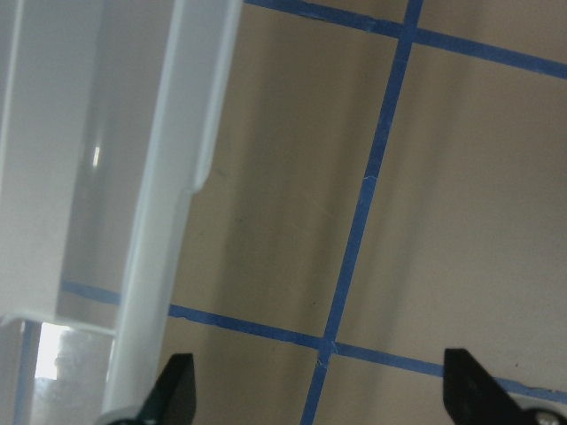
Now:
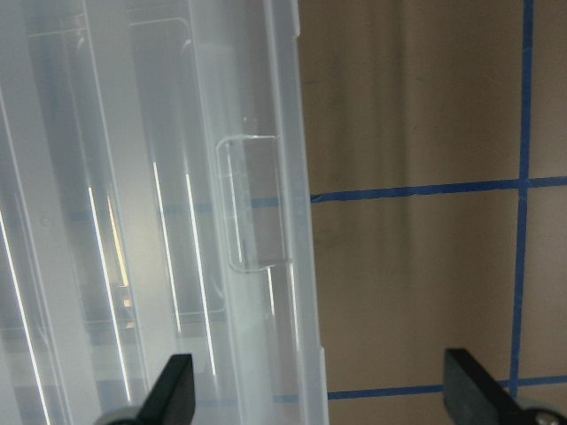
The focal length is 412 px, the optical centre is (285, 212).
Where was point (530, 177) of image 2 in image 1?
[336, 340]
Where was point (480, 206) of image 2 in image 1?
[265, 358]
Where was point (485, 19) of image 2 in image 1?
[323, 123]
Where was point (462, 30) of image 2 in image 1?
[289, 129]
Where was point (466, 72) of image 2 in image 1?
[283, 183]
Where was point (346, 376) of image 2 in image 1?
out of view
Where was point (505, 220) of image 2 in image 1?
[294, 384]
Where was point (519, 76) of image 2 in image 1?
[351, 210]
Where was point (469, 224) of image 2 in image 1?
[246, 376]
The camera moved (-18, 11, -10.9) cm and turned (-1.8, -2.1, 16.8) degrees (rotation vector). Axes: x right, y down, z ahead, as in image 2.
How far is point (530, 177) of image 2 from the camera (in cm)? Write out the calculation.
Match in image 1: (336, 340)
Lens distortion: small
With the camera's turn undone = (336, 340) rotated by (1.8, 2.1, -16.8) degrees = (384, 305)
Shift in x = 384 - 530 = -146 px
Pixels from centre = 384 - 285 = 99 px
Depth = (focal length * move right - pixels from centre * move ahead) / shift = (412 * (-18) - 99 * (-10.9)) / (-146) = (-7416 - (-1079.1)) / (-146) = -6336.9 / (-146) = 43.4 cm
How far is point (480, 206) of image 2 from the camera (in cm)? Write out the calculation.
Match in image 1: (265, 358)
Lens distortion: small
With the camera's turn undone = (265, 358) rotated by (1.8, 2.1, -16.8) degrees = (321, 341)
Shift in x = 321 - 480 = -159 px
Pixels from centre = 321 - 285 = 36 px
Depth = (focal length * move right - pixels from centre * move ahead) / shift = (412 * (-18) - 36 * (-10.9)) / (-159) = (-7416 - (-392.4)) / (-159) = -7023.6 / (-159) = 44.2 cm
